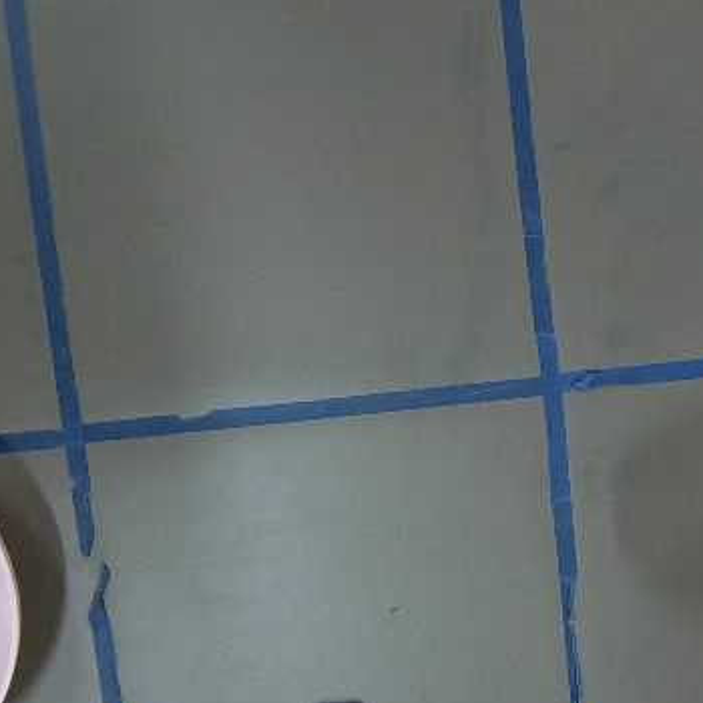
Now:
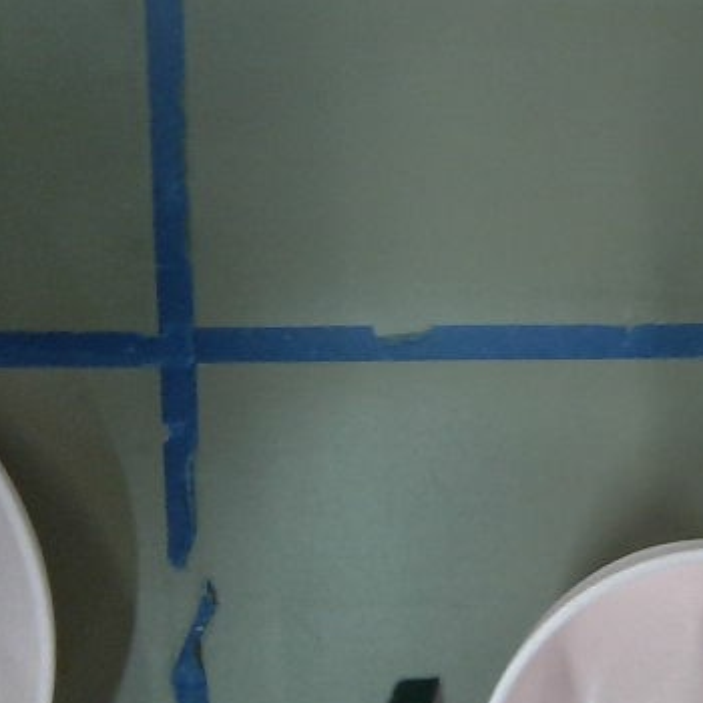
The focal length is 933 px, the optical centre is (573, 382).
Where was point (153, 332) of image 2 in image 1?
[59, 428]
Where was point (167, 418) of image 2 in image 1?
[72, 475]
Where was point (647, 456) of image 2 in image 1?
[340, 471]
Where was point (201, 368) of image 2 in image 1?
[88, 446]
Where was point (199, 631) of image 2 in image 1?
[101, 591]
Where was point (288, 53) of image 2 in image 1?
[117, 273]
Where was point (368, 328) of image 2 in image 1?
[177, 415]
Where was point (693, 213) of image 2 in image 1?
[348, 336]
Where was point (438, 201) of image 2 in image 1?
[207, 344]
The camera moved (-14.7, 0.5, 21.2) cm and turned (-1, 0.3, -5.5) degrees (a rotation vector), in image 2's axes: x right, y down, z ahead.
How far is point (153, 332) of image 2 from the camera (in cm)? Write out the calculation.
Same point in image 1: (59, 428)
Lens distortion: small
Corrected for the turn = (59, 428) rotated by (1, -0.3, 5.5) degrees = (51, 362)
Shift in x = 51 − 153 = -102 px
Pixels from centre = 51 − 573 = -522 px
Depth = (focal length × move right − pixels from centre × move ahead) ÷ shift = (933 × (-14.7) − (-522) × 21.2) ÷ (-102) = (-13715.1 − (-11066.4)) ÷ (-102) = -2648.7 ÷ (-102) = 26.0 cm
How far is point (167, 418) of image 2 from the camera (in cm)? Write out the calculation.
Same point in image 1: (72, 475)
Lens distortion: small
Corrected for the turn = (72, 475) rotated by (1, -0.3, 5.5) degrees = (60, 410)
Shift in x = 60 − 167 = -107 px
Pixels from centre = 60 − 573 = -513 px
Depth = (focal length × move right − pixels from centre × move ahead) ÷ shift = (933 × (-14.7) − (-513) × 21.2) ÷ (-107) = (-13715.1 − (-10875.6)) ÷ (-107) = -2839.5 ÷ (-107) = 26.5 cm
